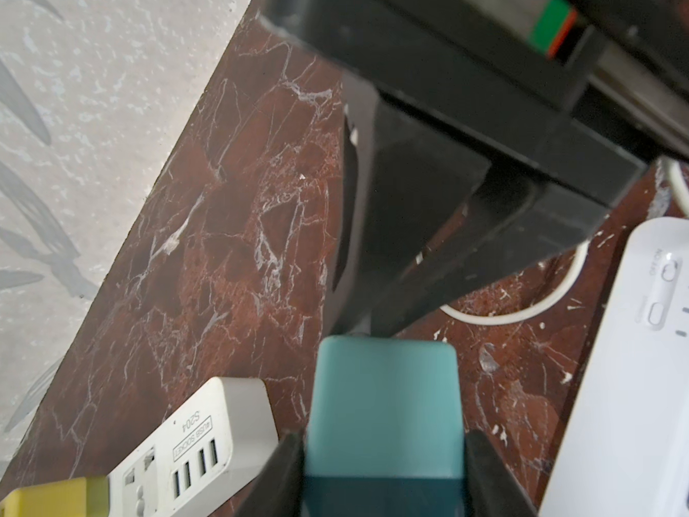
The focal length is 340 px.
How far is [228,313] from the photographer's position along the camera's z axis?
0.892 ft

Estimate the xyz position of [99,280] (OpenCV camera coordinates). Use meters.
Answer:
(-0.291, 0.024, 0.456)

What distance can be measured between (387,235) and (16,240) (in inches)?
18.87

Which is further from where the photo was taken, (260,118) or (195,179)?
(195,179)

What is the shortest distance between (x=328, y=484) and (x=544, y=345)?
0.348 feet

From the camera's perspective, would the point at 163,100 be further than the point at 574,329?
Yes

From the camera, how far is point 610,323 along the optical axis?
12.2 cm

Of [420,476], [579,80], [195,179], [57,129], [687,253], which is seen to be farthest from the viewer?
[57,129]

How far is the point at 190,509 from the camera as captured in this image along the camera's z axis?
19.9 centimetres

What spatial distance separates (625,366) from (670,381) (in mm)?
13

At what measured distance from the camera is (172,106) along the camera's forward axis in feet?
1.50

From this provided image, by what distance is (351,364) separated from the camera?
3.52 inches

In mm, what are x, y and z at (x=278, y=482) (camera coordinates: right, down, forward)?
(-14, 45, 78)

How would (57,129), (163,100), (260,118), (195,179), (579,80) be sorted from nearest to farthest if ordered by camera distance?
(579,80)
(260,118)
(195,179)
(57,129)
(163,100)

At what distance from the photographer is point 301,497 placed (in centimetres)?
8.1

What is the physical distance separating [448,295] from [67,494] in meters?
0.25

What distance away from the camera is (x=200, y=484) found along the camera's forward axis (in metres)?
0.19

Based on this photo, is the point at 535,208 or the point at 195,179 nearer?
the point at 535,208

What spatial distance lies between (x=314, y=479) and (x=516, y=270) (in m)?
0.06

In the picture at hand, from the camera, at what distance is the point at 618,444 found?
111 millimetres

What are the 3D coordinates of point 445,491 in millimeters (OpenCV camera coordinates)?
(23, 50, 77)

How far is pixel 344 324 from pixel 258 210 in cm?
20.7

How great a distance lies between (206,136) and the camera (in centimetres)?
39.1
